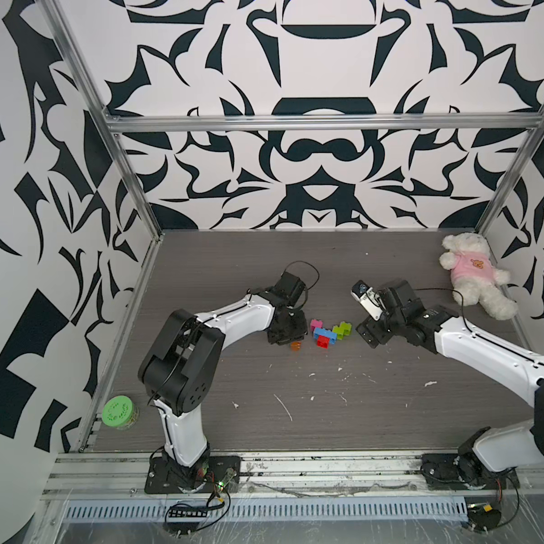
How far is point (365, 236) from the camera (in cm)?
125.7
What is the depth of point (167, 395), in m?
0.49
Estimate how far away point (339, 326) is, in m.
0.96
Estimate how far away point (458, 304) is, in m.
0.95
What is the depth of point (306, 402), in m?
0.86
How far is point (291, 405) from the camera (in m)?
0.85
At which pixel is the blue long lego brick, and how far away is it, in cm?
(332, 336), 93.8 cm
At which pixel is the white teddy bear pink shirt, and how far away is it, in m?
(466, 256), 1.043 m
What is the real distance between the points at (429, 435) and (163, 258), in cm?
96.4
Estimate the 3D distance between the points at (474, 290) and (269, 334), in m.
0.56
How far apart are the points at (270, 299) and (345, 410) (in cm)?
36.7
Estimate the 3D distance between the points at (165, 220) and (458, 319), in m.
1.02
